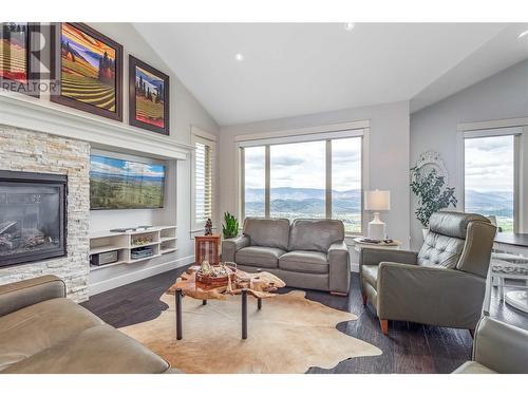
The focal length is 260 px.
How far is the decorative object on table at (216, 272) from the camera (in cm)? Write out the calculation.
Edges: (196, 273), (235, 276)
Actual size ≈ 35.4 cm
Size in pixels = √((235 − 196)² + (276 − 273)²) = 39 px
Depth = focal length × actual size / size in pixels = 260 × 35.4 / 39 = 236.0 cm
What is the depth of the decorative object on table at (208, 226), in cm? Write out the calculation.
Edges: (208, 217), (208, 235)
Actual size ≈ 32.0 cm
Size in pixels = 235 − 217 = 18 px
Depth = focal length × actual size / size in pixels = 260 × 32.0 / 18 = 462.2 cm
